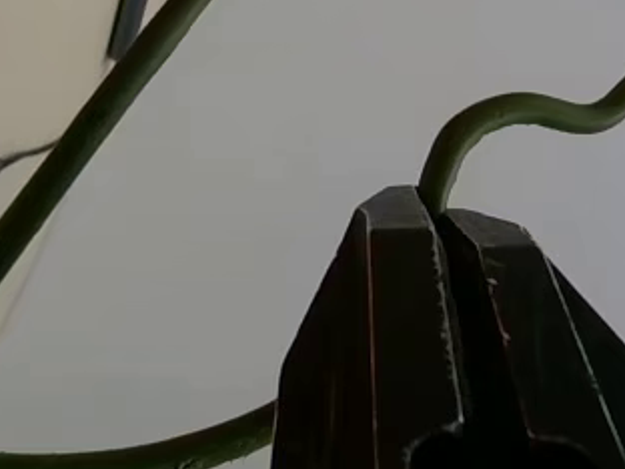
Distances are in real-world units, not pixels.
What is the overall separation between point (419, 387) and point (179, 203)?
1.960ft

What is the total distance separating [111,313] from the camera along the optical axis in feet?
2.107

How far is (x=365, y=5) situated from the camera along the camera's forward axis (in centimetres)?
65.9

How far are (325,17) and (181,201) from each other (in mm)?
193

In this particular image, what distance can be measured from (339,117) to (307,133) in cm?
3.0

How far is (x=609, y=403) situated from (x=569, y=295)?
0.47 inches

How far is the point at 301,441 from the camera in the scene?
64 mm

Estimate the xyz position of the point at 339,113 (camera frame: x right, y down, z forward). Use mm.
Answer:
(23, -101, 655)

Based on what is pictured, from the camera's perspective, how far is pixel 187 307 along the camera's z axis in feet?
2.121

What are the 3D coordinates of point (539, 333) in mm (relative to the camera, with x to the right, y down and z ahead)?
(20, 8, 68)

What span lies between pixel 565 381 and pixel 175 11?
0.223 feet

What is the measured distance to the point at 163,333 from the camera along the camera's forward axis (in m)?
0.644

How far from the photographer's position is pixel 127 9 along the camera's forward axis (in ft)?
1.761

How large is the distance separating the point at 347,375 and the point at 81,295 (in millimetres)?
605

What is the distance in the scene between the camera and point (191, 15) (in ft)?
0.341

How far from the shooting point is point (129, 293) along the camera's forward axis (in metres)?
0.644

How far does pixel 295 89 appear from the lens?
65.4 cm

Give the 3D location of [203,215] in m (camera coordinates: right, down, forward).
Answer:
(-0.086, -0.016, 0.649)
